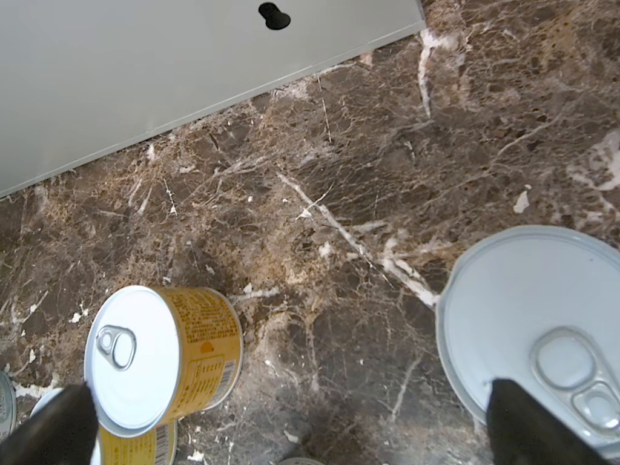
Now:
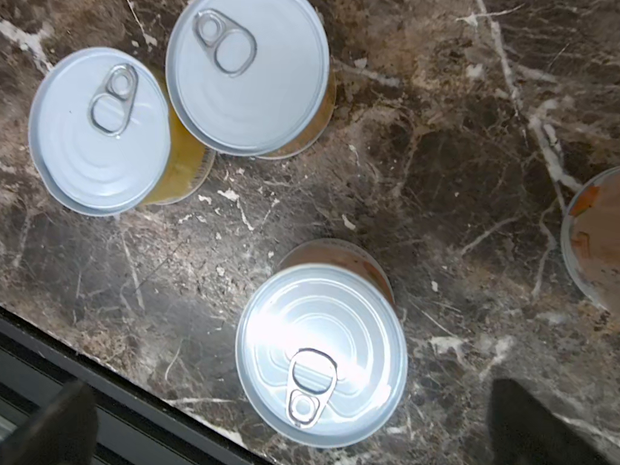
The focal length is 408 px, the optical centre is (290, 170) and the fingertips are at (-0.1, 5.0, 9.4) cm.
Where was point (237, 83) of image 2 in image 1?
[130, 372]
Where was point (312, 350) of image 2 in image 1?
out of view
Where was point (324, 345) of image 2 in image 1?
out of view
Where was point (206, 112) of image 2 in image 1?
[118, 407]
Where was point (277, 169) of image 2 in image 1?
[222, 412]
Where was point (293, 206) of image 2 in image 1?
[245, 442]
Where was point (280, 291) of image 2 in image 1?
out of view
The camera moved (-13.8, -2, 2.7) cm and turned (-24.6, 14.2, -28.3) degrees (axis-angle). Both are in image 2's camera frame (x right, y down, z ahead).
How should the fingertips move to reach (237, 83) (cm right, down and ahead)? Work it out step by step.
In image 1: (130, 372)
Lens distortion: small
Corrected for the turn = (130, 372) rotated by (24.6, -14.2, 28.3) degrees = (-26, 73)
Disparity in x = -26 - 237 = -263 px
Pixels from centre = -26 - 290 = -316 px
Depth = (focal length * move right - pixels from centre * move ahead) / disparity = (408 * (-13.8) - (-316) * 2.7) / (-263) = (-5630.4 - (-853.2)) / (-263) = -4777.2 / (-263) = 18.2 cm
Right of the camera ≈ -2.4 cm
Down from the camera ≈ -3.7 cm
Offset = (right, down, depth) - fingertips = (-2.4, -3.7, 18.2) - (-0.1, 5.0, 9.4) = (-2.3, -8.7, 8.8) cm
Between the fingers? no
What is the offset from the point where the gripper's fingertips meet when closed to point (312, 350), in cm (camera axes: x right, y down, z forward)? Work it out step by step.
In image 1: out of view, so can't triangulate
Estimated depth ≈ 17.8 cm
Right of the camera ≈ 1.0 cm
Down from the camera ≈ 7.3 cm
Offset = (right, down, depth) - fingertips = (1.0, 7.3, 17.8) - (-0.1, 5.0, 9.4) = (1.1, 2.3, 8.4) cm
Between the fingers? no
